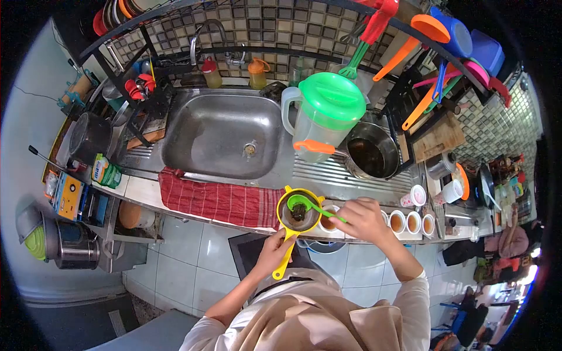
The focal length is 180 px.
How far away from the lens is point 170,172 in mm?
539

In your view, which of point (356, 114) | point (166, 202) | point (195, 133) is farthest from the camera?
point (195, 133)

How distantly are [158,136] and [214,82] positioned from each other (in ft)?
1.075

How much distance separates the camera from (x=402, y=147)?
1.606 ft

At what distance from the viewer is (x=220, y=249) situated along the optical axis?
1310 millimetres

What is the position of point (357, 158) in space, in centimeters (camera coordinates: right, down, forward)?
(29.4, -7.9, 58.2)

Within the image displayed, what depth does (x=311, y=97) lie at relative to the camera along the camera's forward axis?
1.189 ft

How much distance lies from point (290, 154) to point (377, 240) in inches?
15.53

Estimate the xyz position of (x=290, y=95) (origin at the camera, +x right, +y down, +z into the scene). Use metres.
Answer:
(0.036, -0.190, 0.371)

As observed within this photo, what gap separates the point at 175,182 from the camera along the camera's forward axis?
1.736ft

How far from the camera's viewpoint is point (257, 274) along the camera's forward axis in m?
0.340

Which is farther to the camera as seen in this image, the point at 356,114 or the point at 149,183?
the point at 149,183

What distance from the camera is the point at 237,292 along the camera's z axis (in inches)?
13.19

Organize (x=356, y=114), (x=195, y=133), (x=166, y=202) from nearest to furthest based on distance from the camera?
(x=356, y=114), (x=166, y=202), (x=195, y=133)

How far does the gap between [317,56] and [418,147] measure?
0.471m

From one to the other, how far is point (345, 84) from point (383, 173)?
1.204ft

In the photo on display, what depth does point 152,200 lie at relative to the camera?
50.7cm

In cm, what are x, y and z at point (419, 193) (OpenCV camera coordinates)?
(51.0, 4.5, 47.7)

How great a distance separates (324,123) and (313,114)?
0.035 meters

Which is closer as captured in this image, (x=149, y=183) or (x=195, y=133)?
(x=149, y=183)

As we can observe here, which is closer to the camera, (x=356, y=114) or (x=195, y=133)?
(x=356, y=114)

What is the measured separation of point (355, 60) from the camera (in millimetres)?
283

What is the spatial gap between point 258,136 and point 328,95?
438 millimetres
